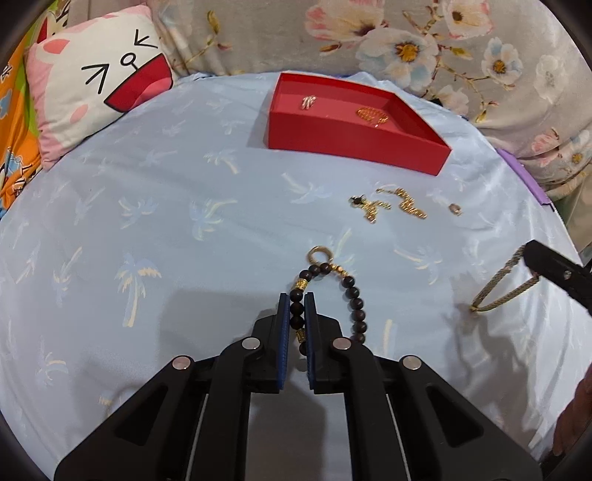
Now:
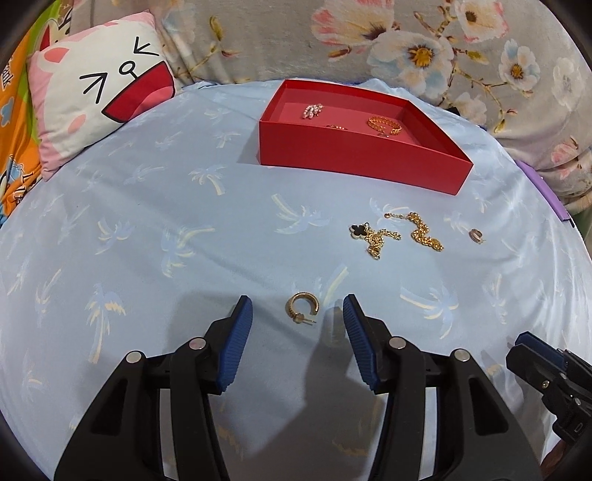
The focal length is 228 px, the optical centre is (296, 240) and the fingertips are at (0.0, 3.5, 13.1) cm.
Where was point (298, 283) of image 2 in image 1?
[314, 240]
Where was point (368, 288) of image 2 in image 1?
[369, 244]
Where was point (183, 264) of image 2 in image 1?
[214, 229]
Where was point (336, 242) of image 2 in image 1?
[339, 209]
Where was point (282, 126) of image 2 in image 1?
[288, 116]
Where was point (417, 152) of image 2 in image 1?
[401, 139]
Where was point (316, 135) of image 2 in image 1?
[316, 124]
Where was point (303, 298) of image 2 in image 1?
[320, 251]
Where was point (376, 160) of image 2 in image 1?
[367, 145]
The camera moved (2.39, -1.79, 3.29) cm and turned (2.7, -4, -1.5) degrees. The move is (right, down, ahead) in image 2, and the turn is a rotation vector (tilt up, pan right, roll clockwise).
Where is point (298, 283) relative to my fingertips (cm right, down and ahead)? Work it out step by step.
Match in image 1: (314, 240)
Lens distortion: small
Corrected for the turn = (314, 240) rotated by (-2.7, 4, 1.5) degrees = (330, 251)
Parallax in x = 330 − 298 = 32 px
Pixels from centre = 330 − 296 = 34 px
Depth = (focal length × move right − pixels from centre × move ahead) / parallax = (228 × 2.39 − 34 × 3.29) / 32 = (544.92 − 111.86) / 32 = 433.06 / 32 = 13.5 cm
Right of the camera = (x − centre x) × depth / focal length = (298 − 296) × 13.5 / 228 = 0.1 cm
Down from the camera = (y − centre y) × depth / focal length = (283 − 240) × 13.5 / 228 = 2.5 cm
From the fingertips = (right, down, depth) − fingertips = (0.1, 2.5, 13.5) − (0.0, 3.5, 13.1) = (0.1, -1.0, 0.4) cm
Between the fingers? maybe
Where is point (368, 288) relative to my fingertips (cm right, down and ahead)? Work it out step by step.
Match in image 1: (369, 244)
Lens distortion: small
Corrected for the turn = (369, 244) rotated by (-2.7, 4, 1.5) degrees = (387, 257)
Parallax in y = 257 − 288 = -31 px
Pixels from centre = 257 − 240 = 17 px
Depth = (focal length × move down − pixels from centre × move ahead) / parallax = (228 × (-1.79) − 17 × 3.29) / (-31) = (-408.12 − 55.93) / (-31) = -464.05 / (-31) = 15.0 cm
Right of the camera ≈ 5.0 cm
Down from the camera ≈ 3.3 cm
From the fingertips = (right, down, depth) − fingertips = (5.0, 3.3, 15.0) − (0.0, 3.5, 13.1) = (5.0, -0.2, 1.9) cm
Between the fingers? no
